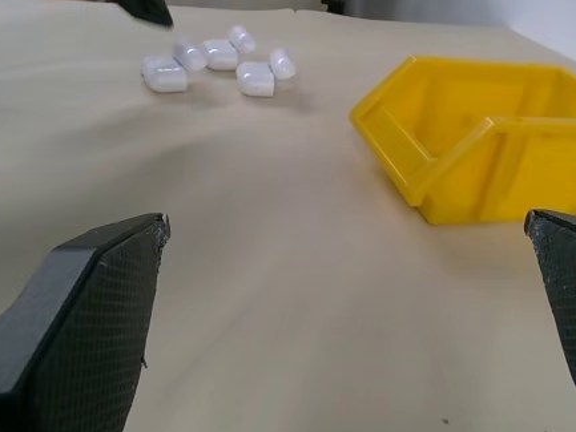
**Question:** Give me the range from the camera to the spot at (295, 238). (Unit: m) No need to be exact.
**Answer:** 0.30 meters

**Question:** distance from camera to the spot at (221, 47)? (Unit: m) No need to be exact.
**Answer:** 0.51 meters

**Question:** depth from camera for the spot at (220, 319)
(Unit: m) No need to be exact.
**Answer:** 0.24 meters

**Question:** Quick one: depth of the spot at (202, 180)? (Unit: m) No need to be exact.
**Answer:** 0.34 meters

**Question:** What's the depth of the spot at (152, 12) in this frame? (Unit: m) No need to be exact.
**Answer:** 0.41 meters

**Question:** Need to know if the spot at (407, 213) is further from the camera than the spot at (440, 356).
**Answer:** yes

**Question:** Can you measure the spot at (221, 47) to the spot at (295, 238)? (Unit: m) No need to be exact.
**Answer:** 0.29 meters

